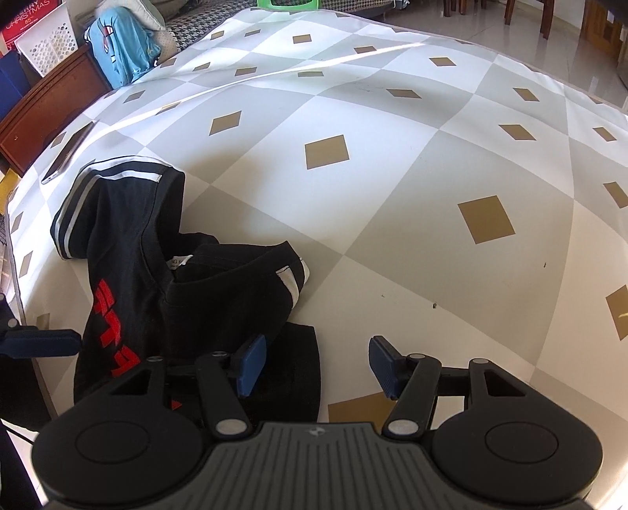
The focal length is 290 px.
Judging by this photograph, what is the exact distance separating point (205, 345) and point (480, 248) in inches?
8.38

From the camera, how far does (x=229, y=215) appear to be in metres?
0.262

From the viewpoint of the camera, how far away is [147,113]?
0.409m

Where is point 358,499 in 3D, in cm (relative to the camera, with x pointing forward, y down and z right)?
(3.7, 3.8, 0.7)

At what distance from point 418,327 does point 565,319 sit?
0.418ft

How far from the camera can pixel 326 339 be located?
0.192 m

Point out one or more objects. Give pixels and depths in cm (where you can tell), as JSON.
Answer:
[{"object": "black T-shirt", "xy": [165, 283], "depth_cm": 19.1}, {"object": "phone", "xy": [69, 153]}]

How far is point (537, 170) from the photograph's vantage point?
0.231 metres

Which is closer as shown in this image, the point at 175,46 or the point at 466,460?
the point at 466,460

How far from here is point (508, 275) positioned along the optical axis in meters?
0.187

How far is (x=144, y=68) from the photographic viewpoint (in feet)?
1.867

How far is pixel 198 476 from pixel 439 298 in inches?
7.27

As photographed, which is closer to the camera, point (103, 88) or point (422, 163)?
point (422, 163)

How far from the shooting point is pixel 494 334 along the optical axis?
0.170 meters

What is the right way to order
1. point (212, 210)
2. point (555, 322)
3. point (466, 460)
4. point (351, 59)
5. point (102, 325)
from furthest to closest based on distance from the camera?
1. point (351, 59)
2. point (212, 210)
3. point (102, 325)
4. point (555, 322)
5. point (466, 460)

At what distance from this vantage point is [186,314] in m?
0.178

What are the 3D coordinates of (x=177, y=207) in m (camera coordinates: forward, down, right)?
(0.222, -0.054, -0.116)

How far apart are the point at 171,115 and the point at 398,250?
41.2 centimetres
